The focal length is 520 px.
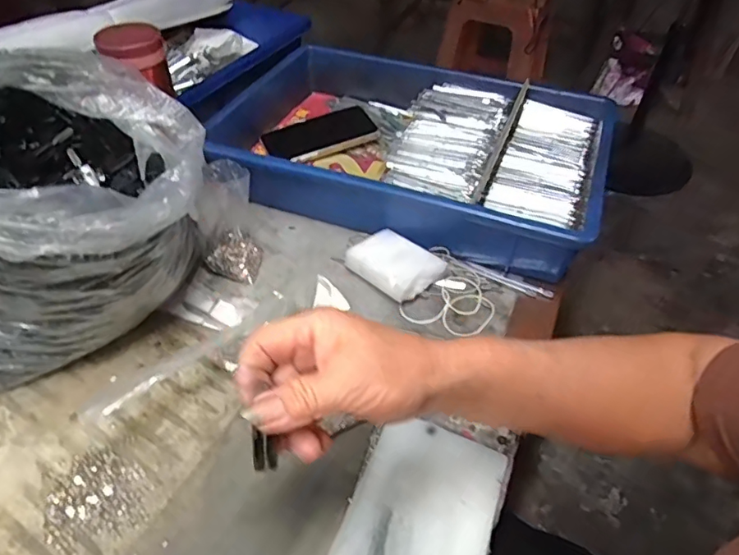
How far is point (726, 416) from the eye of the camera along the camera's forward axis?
282mm

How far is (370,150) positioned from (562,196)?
0.25m

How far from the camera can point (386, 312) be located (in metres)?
0.50

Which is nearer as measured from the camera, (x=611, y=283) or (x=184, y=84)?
(x=184, y=84)

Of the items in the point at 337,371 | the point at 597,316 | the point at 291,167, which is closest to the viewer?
the point at 337,371

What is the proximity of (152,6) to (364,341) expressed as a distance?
26.94 inches

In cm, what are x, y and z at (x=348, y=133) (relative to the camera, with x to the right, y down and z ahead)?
(-2.8, -19.2, 69.2)

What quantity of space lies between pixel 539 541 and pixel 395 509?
5.47 inches

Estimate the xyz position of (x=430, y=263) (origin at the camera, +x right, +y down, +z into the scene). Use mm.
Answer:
(58, -14, 502)

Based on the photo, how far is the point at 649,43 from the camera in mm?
1822

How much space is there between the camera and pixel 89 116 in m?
0.39

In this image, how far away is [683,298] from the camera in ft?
4.44

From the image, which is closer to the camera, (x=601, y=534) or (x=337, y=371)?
(x=337, y=371)

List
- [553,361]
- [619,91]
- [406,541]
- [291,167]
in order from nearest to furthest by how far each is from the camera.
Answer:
1. [553,361]
2. [406,541]
3. [291,167]
4. [619,91]

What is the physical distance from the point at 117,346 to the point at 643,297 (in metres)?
1.28

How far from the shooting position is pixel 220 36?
80.1 cm

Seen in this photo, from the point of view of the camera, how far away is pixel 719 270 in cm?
136.1

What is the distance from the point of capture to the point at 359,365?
261 millimetres

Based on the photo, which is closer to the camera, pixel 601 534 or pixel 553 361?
pixel 553 361

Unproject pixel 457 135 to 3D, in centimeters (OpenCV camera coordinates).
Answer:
(10.3, -16.7, 61.2)

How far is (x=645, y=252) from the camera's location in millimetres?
1405

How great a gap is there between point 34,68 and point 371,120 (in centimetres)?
41.5

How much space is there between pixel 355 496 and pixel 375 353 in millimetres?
160
